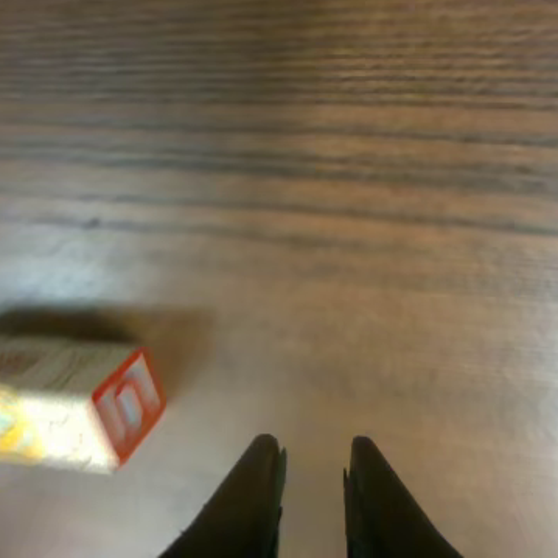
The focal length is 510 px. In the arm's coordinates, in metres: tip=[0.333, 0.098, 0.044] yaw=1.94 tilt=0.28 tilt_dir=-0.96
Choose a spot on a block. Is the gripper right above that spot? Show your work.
Block: at (24, 400)
Going straight down, the gripper lands at: (365, 310)
Offset right in the picture ≈ -0.100 m
Offset up in the picture ≈ -0.032 m
Picture right, in the arm's axes = (cos(yaw), sin(yaw)) = (cos(1.94), sin(1.94)) = (-0.361, 0.933)
Picture up, in the arm's axes = (-sin(yaw), cos(yaw)) = (-0.933, -0.361)
Move = offset right * picture right + offset up * picture up = -0.100 * (-0.361, 0.933) + (-0.032) * (-0.933, -0.361) = (0.066, -0.082) m
New position = tip + move = (0.333, 0.098) + (0.066, -0.082) = (0.399, 0.016) m
Length of the move = sqrt(0.066^2 + (-0.082)^2) = 0.105 m
Lined up (within 0.02 m)? 0.105 >= 0.02, so no
